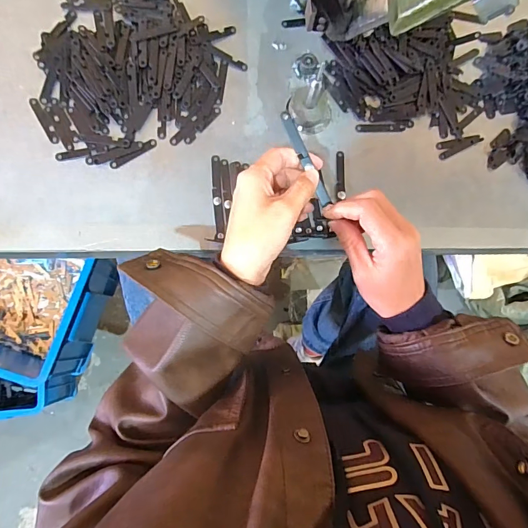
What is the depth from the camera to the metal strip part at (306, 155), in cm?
32.1
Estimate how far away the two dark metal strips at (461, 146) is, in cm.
42.4
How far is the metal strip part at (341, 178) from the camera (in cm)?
40.8
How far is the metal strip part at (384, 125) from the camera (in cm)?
41.9
